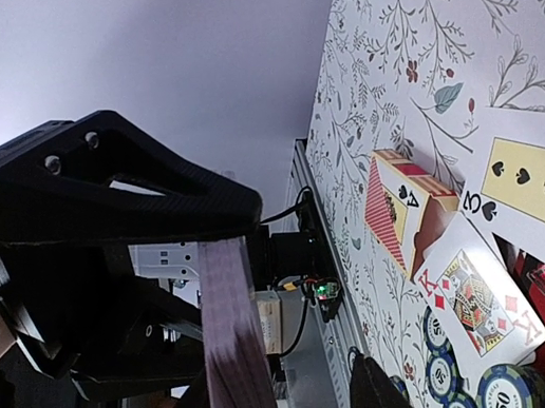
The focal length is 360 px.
**Question:** Is a card box in the frame? Reply YES or NO.
**Answer:** YES

**Question:** Can you tell how far the spot at (47, 82) is from the camera (millimeters)?
**Answer:** About 489 millimeters

